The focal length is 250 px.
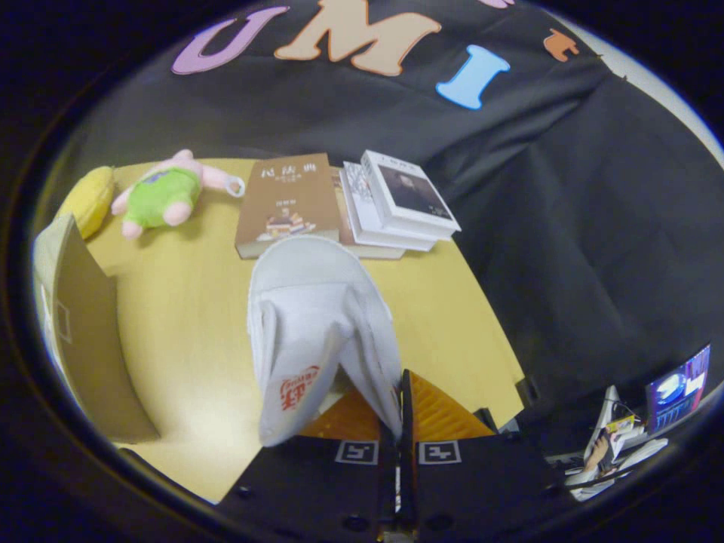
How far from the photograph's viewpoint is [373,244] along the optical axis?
45.7 centimetres

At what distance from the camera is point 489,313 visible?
0.506 m

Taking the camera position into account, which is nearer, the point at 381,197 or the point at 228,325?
the point at 228,325

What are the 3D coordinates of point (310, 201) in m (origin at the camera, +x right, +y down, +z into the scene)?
(-0.095, -0.141, 0.417)

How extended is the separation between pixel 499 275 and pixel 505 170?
50.7cm

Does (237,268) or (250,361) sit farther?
(237,268)

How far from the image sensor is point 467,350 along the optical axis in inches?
16.61

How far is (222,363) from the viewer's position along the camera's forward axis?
0.897 feet

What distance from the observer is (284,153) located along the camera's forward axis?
27.40 inches

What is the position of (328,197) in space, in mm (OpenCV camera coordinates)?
(-64, -151, 426)

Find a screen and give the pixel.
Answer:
(676,388)

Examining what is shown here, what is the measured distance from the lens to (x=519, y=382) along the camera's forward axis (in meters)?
0.396

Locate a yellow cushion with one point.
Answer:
(89, 197)

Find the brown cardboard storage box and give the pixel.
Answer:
(91,324)

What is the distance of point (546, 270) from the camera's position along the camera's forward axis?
0.656 metres

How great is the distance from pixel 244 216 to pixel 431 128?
66.3 cm

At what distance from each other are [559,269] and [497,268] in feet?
0.865

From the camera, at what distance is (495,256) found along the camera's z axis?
857 millimetres

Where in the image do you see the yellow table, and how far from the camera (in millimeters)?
(191, 316), 292 millimeters

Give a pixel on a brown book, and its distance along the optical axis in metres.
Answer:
[288,201], 0.414 metres

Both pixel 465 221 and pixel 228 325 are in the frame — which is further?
pixel 465 221

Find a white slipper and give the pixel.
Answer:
[316,324]

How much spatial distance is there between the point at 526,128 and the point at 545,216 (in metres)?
0.413
